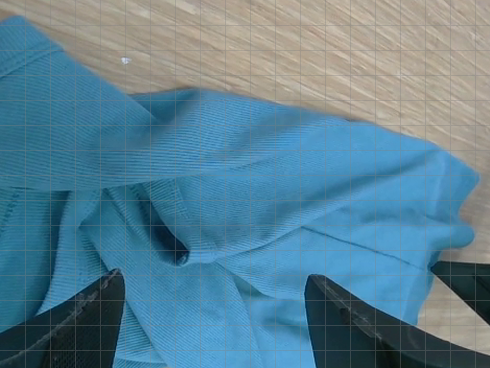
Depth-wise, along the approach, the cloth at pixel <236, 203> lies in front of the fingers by 4.0 inches.
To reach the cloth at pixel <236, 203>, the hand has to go right.
